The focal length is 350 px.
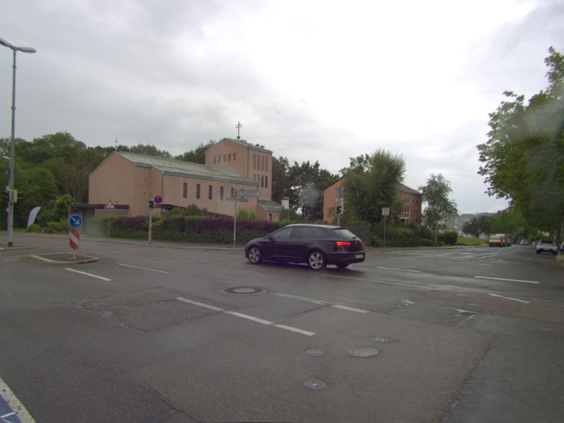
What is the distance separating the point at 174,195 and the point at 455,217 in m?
41.1

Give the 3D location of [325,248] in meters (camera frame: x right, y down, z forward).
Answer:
(1.29, 1.08, 10.71)

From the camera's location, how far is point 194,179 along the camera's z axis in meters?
53.7

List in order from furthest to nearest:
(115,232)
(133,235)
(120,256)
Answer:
(115,232) → (133,235) → (120,256)

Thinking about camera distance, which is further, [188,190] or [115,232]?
[188,190]

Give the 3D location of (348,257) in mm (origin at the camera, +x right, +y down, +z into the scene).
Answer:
(1887, 1292, 10268)

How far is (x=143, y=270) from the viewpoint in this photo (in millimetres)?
10277

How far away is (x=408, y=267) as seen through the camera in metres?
13.3

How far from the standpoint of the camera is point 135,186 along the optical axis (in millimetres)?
49193

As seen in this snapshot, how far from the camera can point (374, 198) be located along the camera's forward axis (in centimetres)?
3205

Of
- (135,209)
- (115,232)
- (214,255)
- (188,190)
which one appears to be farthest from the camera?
(188,190)

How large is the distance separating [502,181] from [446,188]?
2778 centimetres

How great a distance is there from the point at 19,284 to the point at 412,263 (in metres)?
14.2

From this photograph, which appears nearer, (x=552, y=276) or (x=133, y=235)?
(x=552, y=276)

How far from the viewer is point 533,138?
1906cm

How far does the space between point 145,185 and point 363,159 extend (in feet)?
102

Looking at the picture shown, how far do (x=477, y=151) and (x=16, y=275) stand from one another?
78.6ft

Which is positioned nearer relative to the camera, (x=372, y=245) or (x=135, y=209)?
(x=372, y=245)

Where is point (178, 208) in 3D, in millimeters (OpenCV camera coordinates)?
(-13553, -333, 44993)

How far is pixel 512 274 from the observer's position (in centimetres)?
1173

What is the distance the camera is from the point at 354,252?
10214mm

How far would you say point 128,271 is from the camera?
395 inches

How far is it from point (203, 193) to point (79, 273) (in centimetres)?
4677
